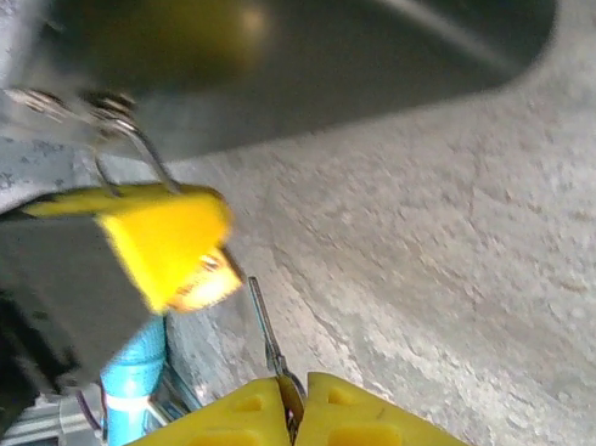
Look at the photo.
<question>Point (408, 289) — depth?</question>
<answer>The camera is 0.154 m from point (408, 289).</answer>
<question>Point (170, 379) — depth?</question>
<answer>The camera is 0.330 m from point (170, 379).</answer>
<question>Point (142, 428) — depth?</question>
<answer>The camera is 0.300 m from point (142, 428).</answer>
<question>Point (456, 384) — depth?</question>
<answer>The camera is 0.138 m from point (456, 384).</answer>
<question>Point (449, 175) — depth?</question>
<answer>The camera is 0.141 m from point (449, 175).</answer>
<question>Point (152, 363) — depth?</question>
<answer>The camera is 0.315 m from point (152, 363).</answer>
